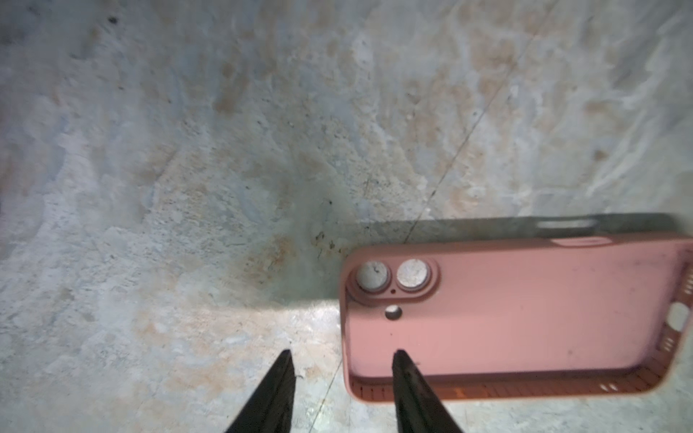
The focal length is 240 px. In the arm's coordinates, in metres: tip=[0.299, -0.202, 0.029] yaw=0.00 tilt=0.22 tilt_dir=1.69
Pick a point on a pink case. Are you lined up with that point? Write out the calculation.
Pink case: pixel (535, 318)
Going straight down, the gripper lands at: (340, 329)
Offset right in the picture ≈ 0.092 m
Offset up in the picture ≈ 0.004 m
Picture right, in the arm's axes = (cos(yaw), sin(yaw)) = (cos(0.00), sin(0.00)) = (1.000, 0.000)
Picture up, in the arm's axes = (-sin(yaw), cos(yaw)) = (0.000, 1.000)
Move = offset right * picture right + offset up * picture up = 0.092 * (1.000, 0.000) + 0.004 * (0.000, 1.000) = (0.092, 0.004) m
Target = tip + move = (0.299, -0.202) + (0.092, 0.004) = (0.391, -0.198) m
Length of the move = sqrt(0.092^2 + 0.004^2) = 0.092 m
Lined up (within 0.02 m)? 0.092 >= 0.02, so no
